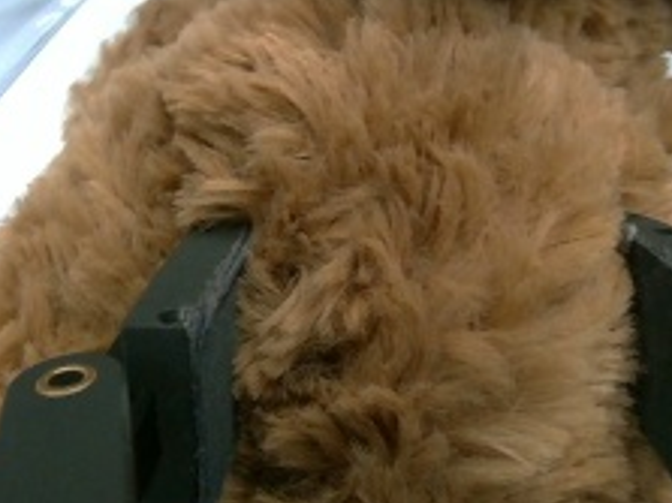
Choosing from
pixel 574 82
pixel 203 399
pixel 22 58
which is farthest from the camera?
pixel 22 58

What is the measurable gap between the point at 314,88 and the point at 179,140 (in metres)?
0.022

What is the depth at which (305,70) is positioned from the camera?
0.304ft

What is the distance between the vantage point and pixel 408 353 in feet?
0.264

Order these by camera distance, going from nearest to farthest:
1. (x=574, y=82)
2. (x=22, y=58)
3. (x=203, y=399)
(x=203, y=399)
(x=574, y=82)
(x=22, y=58)

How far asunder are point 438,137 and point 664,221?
38 mm

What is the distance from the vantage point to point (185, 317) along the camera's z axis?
7.1cm

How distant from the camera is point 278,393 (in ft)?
0.276

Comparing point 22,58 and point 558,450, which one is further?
point 22,58

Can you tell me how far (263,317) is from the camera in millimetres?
86

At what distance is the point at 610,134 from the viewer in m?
0.093

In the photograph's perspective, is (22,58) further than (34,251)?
Yes

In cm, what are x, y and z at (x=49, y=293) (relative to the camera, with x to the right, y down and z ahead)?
(-4.1, 0.6, 9.7)

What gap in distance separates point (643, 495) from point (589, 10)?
0.088 meters

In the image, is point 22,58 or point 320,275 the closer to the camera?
point 320,275

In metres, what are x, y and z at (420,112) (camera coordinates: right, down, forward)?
(0.012, -0.019, 0.089)

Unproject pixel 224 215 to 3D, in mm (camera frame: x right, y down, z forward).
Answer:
(-15, -5, 92)

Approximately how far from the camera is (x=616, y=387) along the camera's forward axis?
8.4cm

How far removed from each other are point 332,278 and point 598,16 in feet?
0.258

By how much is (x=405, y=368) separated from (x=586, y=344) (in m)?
0.024

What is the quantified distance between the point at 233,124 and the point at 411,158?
2.6 cm

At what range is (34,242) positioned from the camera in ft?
0.329

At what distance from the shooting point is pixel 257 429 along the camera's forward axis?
3.32 inches
